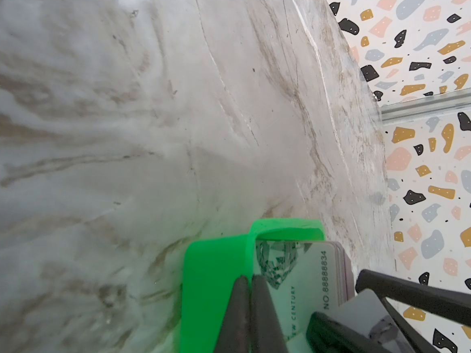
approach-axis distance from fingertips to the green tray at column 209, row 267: 1.8 centimetres.
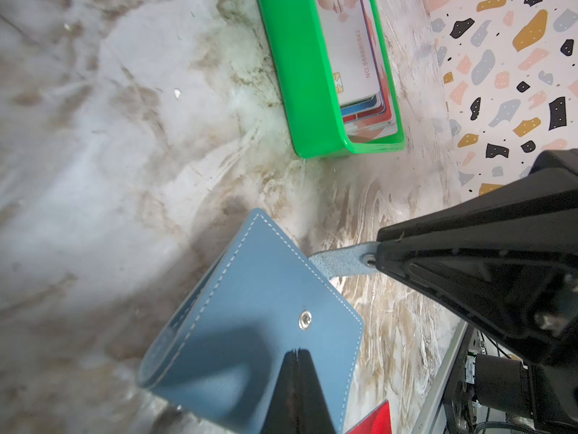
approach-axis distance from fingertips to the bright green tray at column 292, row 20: 9.6 centimetres.
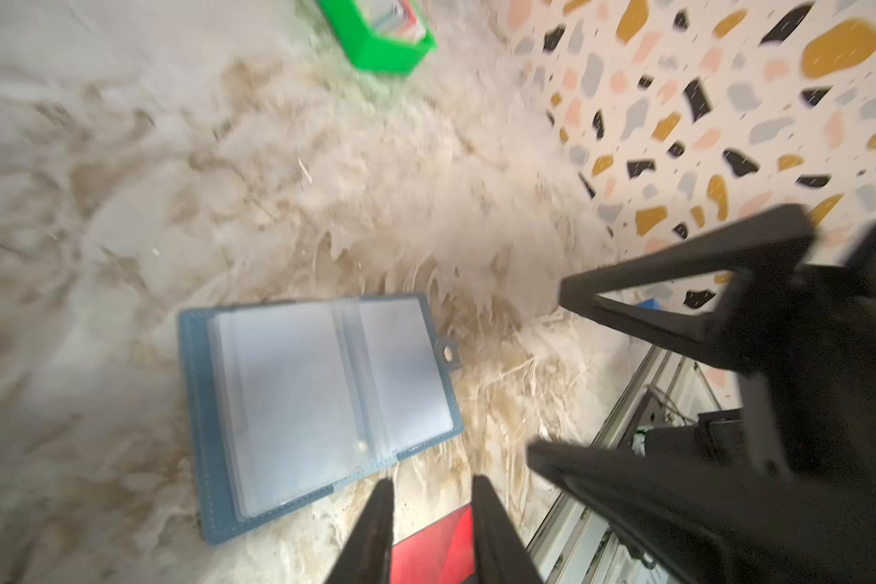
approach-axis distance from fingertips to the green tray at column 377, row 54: 30.9 centimetres.
